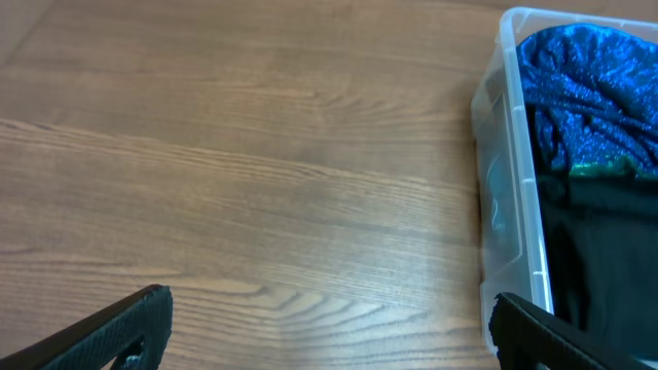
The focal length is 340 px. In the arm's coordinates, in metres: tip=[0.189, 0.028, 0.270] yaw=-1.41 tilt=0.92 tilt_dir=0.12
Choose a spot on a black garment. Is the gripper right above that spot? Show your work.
Black garment: at (599, 211)
Where the gripper would land: (315, 338)
Error right in the image: about 0.261 m
Error up in the image: about 0.106 m
Image right, in the arm's axes = (cos(yaw), sin(yaw)) = (cos(-1.41), sin(-1.41)) = (0.160, -0.987)
Image up, in the arm's axes = (-sin(yaw), cos(yaw)) = (0.987, 0.160)
Move = error right * image right + error up * image up = 0.261 * (0.160, -0.987) + 0.106 * (0.987, 0.160) = (0.146, -0.241) m
New position = tip + move = (0.189, 0.028) + (0.146, -0.241) = (0.335, -0.213) m
Length of the move = sqrt(0.146^2 + (-0.241)^2) = 0.282 m
Lined up (within 0.02 m)? 0.282 >= 0.02, so no
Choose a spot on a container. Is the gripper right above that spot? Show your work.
Container: at (512, 234)
Where the gripper would land: (315, 338)
Error right in the image: about 0.179 m
Error up in the image: about 0.085 m
Image right, in the arm's axes = (cos(yaw), sin(yaw)) = (cos(-1.41), sin(-1.41)) = (0.160, -0.987)
Image up, in the arm's axes = (-sin(yaw), cos(yaw)) = (0.987, 0.160)
Move = error right * image right + error up * image up = 0.179 * (0.160, -0.987) + 0.085 * (0.987, 0.160) = (0.113, -0.163) m
New position = tip + move = (0.189, 0.028) + (0.113, -0.163) = (0.302, -0.135) m
Length of the move = sqrt(0.113^2 + (-0.163)^2) = 0.198 m
Lined up (within 0.02 m)? 0.198 >= 0.02, so no
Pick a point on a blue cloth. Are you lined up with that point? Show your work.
Blue cloth: at (588, 65)
Where the gripper would land: (315, 338)
Error right in the image: about 0.259 m
Error up in the image: about 0.239 m
Image right, in the arm's axes = (cos(yaw), sin(yaw)) = (cos(-1.41), sin(-1.41)) = (0.160, -0.987)
Image up, in the arm's axes = (-sin(yaw), cos(yaw)) = (0.987, 0.160)
Move = error right * image right + error up * image up = 0.259 * (0.160, -0.987) + 0.239 * (0.987, 0.160) = (0.277, -0.217) m
New position = tip + move = (0.189, 0.028) + (0.277, -0.217) = (0.466, -0.189) m
Length of the move = sqrt(0.277^2 + (-0.217)^2) = 0.352 m
Lined up (within 0.02 m)? 0.352 >= 0.02, so no
